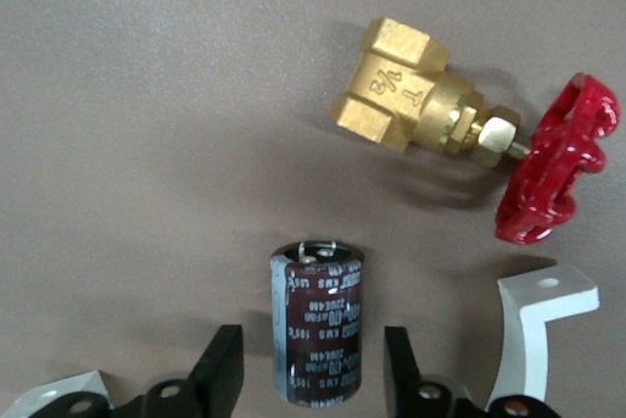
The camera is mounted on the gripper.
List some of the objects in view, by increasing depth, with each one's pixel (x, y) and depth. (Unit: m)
brass valve: [402, 92]; 0.137 m
brown cylindrical capacitor: [317, 285]; 0.141 m
white plastic bracket: [532, 300]; 0.148 m

